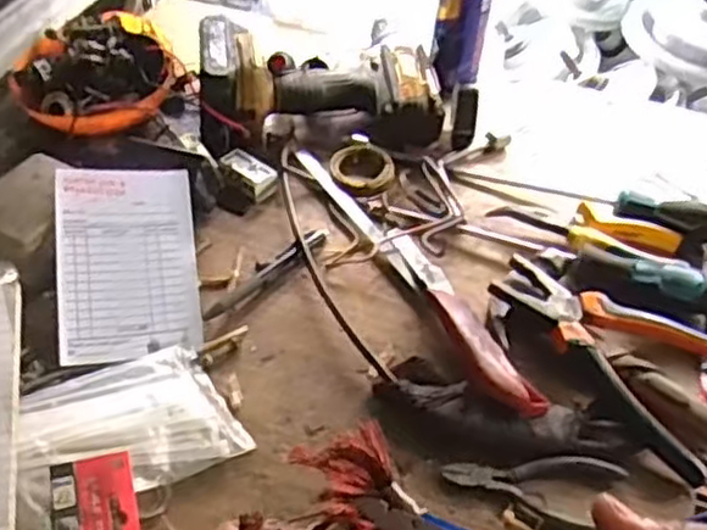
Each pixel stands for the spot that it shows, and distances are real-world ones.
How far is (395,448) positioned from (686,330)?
23.4 centimetres

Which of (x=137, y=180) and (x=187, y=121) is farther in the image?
(x=187, y=121)

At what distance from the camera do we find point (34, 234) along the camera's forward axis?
0.59 metres

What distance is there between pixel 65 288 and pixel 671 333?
1.422ft

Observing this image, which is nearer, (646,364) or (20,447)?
(20,447)

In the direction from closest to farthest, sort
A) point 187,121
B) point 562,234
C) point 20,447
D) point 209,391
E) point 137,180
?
point 20,447 < point 209,391 < point 137,180 < point 562,234 < point 187,121

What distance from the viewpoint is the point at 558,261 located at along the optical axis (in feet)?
2.16

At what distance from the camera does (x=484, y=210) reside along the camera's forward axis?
2.329ft

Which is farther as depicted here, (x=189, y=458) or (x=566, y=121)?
(x=566, y=121)

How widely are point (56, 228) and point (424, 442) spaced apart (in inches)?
11.81

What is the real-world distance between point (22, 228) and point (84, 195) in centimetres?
5.1

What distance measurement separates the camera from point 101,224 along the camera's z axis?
608 mm

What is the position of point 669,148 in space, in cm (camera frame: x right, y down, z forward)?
(30.3, -11.3, 82.8)

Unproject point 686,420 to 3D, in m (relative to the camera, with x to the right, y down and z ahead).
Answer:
(0.218, 0.102, 0.569)

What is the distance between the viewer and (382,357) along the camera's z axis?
0.60m

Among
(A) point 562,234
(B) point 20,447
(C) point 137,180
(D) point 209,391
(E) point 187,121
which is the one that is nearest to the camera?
(B) point 20,447

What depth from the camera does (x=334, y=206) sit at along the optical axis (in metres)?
0.71

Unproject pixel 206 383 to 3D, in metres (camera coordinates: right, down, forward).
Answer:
(-0.100, 0.081, 0.568)

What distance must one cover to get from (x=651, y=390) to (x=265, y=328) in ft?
0.88

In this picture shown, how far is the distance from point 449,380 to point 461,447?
6.0 cm

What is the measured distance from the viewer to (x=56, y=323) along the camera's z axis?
1.889 ft

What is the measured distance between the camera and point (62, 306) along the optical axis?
58.0 cm

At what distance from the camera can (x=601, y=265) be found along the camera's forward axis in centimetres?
65.2
